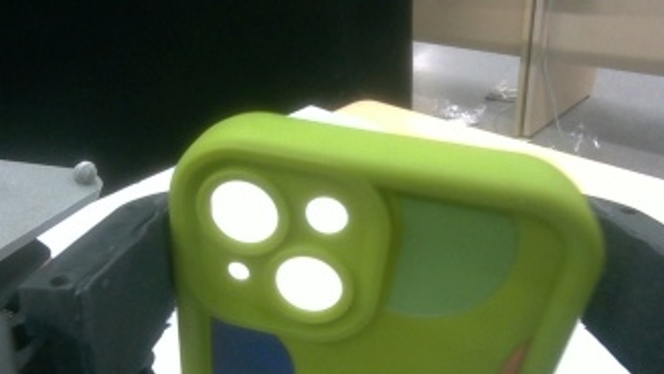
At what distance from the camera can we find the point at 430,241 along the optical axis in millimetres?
78

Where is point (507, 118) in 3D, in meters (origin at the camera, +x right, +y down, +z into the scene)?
(0.762, -0.300, 1.913)

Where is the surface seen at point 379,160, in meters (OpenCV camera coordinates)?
(0.008, -0.004, 0.075)

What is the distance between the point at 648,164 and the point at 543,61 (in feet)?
1.658

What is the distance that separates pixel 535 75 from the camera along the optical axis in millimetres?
1648

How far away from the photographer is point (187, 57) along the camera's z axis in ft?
2.908

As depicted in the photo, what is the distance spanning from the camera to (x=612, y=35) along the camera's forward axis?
4.598 feet

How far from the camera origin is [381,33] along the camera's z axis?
4.547 feet

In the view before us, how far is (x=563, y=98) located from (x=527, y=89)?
0.264 meters

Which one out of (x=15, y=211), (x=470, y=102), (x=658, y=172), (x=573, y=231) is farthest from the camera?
(x=470, y=102)

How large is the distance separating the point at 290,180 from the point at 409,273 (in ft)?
0.090

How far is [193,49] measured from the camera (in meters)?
0.897

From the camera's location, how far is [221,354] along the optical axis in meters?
0.092

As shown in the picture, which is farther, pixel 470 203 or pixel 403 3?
pixel 403 3

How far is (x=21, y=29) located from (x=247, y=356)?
0.760 m

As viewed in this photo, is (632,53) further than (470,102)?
No

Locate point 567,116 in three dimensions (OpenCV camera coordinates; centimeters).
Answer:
(100.9, -30.3, 187.6)

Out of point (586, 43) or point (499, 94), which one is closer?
point (586, 43)

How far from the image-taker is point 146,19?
799 mm

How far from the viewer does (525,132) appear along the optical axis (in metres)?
1.779

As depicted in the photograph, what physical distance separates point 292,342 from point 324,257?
2.1 cm

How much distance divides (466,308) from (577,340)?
0.216 metres

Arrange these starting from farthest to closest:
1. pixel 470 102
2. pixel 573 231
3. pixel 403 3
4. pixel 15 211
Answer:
pixel 470 102
pixel 403 3
pixel 15 211
pixel 573 231
